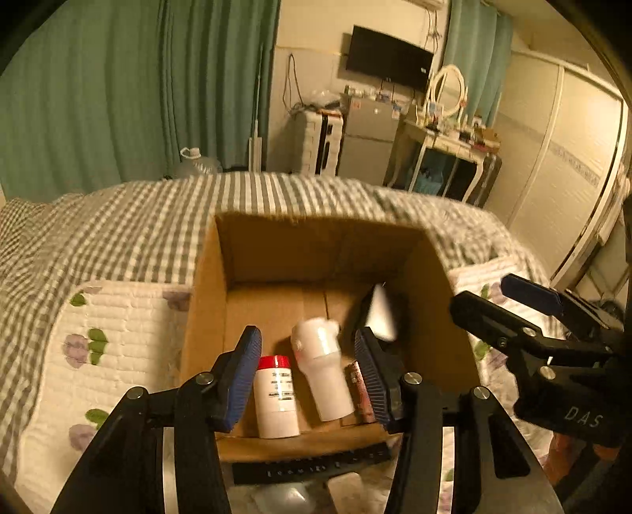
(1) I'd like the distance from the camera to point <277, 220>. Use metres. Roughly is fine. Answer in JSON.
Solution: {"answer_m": 0.2}
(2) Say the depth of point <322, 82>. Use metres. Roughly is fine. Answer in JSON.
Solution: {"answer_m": 1.5}
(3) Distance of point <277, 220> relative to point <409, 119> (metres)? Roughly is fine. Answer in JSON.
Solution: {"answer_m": 2.1}
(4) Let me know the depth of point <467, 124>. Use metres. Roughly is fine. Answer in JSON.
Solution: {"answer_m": 1.6}
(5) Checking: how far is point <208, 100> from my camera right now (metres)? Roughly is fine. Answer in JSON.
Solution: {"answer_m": 1.5}
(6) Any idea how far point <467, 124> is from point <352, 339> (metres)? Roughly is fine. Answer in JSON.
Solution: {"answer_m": 2.5}
